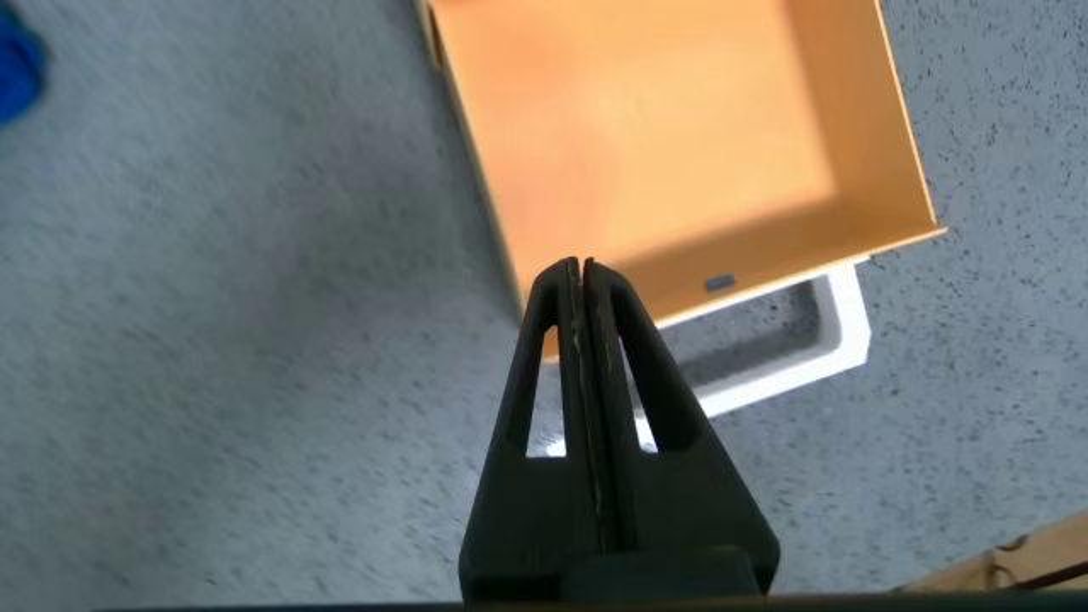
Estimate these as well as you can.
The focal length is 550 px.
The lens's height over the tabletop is 290 mm.
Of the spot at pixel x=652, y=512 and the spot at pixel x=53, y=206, the spot at pixel x=53, y=206 is lower.
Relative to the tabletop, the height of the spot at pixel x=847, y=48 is 33 mm.
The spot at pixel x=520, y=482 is 200 mm above the tabletop.
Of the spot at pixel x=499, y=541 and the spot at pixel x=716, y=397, the spot at pixel x=499, y=541 is higher.
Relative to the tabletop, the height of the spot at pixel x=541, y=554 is 211 mm.
